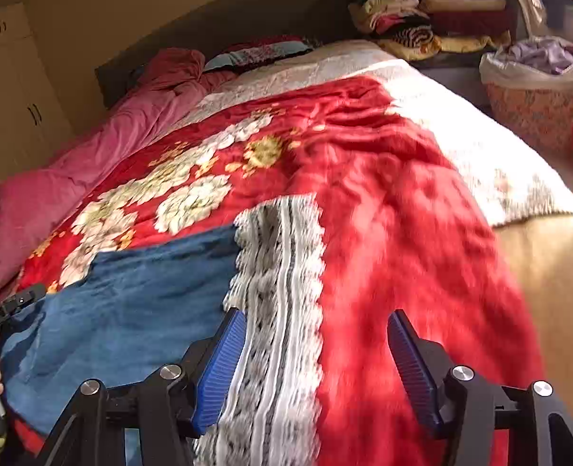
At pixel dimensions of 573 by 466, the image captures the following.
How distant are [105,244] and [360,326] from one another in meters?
0.369

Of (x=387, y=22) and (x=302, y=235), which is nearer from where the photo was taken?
(x=302, y=235)

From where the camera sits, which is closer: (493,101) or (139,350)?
(139,350)

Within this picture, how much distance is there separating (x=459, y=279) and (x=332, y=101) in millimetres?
430

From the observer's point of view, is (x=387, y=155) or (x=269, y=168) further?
(x=269, y=168)

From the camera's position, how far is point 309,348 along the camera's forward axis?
0.146m

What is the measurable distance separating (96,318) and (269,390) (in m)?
0.206

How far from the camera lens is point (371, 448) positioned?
0.365 feet

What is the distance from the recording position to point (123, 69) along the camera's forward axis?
72.48 inches

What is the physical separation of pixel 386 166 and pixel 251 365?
20.0 cm

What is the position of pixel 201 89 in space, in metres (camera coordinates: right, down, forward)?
(-0.419, -0.682, 1.239)

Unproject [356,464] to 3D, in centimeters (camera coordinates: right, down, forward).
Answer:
(3.1, 11.3, 10.7)

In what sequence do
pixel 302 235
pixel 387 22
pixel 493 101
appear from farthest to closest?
pixel 387 22, pixel 493 101, pixel 302 235

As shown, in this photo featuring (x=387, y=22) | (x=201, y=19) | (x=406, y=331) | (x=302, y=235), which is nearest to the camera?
(x=406, y=331)

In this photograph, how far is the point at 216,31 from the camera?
1653mm

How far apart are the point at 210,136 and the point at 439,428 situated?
58.8 cm

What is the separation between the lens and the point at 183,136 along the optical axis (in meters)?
0.659

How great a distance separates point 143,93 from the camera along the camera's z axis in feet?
3.858

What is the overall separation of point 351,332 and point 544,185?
221 mm

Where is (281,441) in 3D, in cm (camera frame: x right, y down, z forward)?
(-0.5, 10.1, 11.6)

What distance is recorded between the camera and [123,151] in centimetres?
81.3

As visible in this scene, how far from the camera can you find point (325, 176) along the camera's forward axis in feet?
0.885

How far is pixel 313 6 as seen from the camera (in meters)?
1.503
